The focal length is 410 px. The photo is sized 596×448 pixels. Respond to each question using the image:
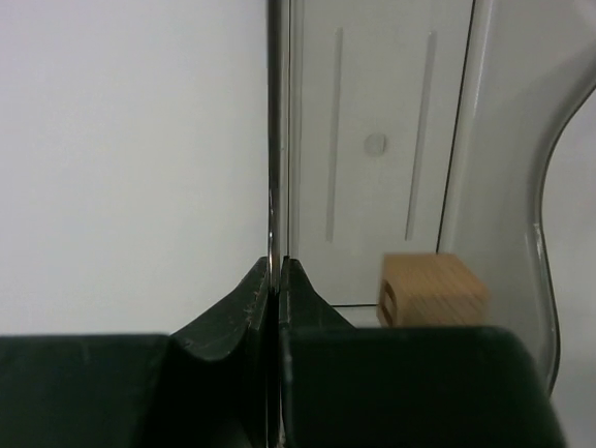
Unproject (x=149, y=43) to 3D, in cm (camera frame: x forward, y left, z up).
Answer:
(67.3, 25.1, 30.3)

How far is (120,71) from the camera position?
64.9 cm

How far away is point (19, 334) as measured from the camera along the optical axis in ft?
1.784

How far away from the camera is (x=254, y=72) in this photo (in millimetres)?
725

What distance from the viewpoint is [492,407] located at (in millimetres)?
30

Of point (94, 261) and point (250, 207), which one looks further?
point (250, 207)

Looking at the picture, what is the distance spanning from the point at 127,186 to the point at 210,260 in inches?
6.70

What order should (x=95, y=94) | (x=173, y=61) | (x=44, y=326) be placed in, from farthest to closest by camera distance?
(x=173, y=61) > (x=95, y=94) > (x=44, y=326)

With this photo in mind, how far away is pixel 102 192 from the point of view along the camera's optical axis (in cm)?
60.9

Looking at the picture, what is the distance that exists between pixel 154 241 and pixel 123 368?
62.4cm

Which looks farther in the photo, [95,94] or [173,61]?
[173,61]

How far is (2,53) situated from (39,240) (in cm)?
29.1

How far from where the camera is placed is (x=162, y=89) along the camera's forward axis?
666 mm

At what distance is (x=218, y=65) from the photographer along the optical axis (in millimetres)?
705

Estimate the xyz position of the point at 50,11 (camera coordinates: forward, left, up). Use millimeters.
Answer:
(630, 394, 336)

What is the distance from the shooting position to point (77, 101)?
24.41 inches

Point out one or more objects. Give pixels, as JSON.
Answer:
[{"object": "bin", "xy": [376, 176]}]

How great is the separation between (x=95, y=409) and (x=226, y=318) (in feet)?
0.194
